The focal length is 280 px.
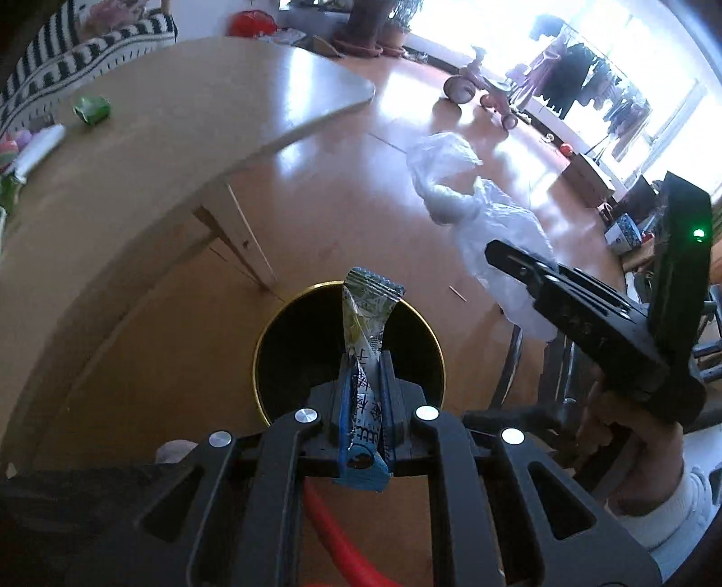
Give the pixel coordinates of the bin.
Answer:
(280,361)

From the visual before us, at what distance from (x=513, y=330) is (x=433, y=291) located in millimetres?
330

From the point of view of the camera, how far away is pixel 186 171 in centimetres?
17.9

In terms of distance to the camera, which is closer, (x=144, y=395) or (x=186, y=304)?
(x=144, y=395)

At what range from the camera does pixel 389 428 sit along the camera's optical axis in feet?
0.247

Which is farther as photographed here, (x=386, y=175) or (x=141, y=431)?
(x=386, y=175)

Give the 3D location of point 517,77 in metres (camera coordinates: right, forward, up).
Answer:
(1.251, 1.470, 1.739)

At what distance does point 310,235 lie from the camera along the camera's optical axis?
28.99 inches

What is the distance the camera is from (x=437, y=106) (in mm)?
1513

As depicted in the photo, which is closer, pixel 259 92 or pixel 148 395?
pixel 259 92

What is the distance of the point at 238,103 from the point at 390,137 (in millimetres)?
1025

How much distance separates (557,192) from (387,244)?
5.772ft

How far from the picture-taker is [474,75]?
1.437 meters

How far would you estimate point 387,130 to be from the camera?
112.6cm

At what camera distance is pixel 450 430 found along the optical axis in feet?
0.226

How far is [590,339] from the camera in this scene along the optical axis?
117 millimetres

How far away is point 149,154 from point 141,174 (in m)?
0.028

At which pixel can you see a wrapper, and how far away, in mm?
[367, 334], 126 mm

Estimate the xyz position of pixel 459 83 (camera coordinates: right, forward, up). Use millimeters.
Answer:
(700, 1500, 1519)
